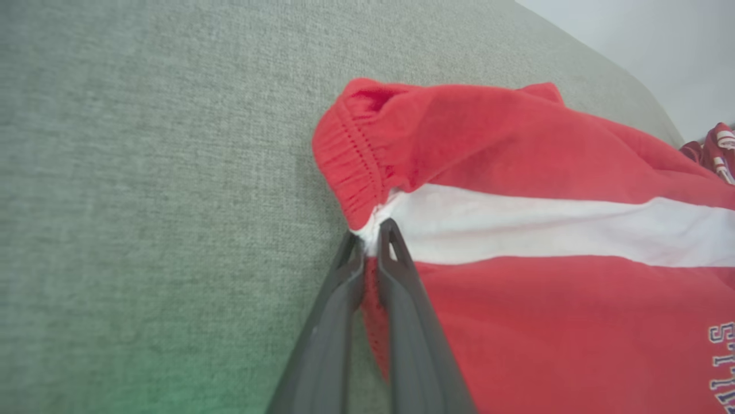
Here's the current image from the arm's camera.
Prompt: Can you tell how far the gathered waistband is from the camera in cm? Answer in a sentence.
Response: Measured from the camera, the gathered waistband is 8.9 cm away.

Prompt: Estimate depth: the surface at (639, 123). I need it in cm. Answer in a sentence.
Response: From the viewpoint of this photo, the surface at (639, 123) is 30.0 cm away.

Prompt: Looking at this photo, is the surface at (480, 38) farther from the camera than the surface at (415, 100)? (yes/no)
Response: yes

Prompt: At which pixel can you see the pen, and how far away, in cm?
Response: I'd need a view that shows the pen, and this one doesn't.

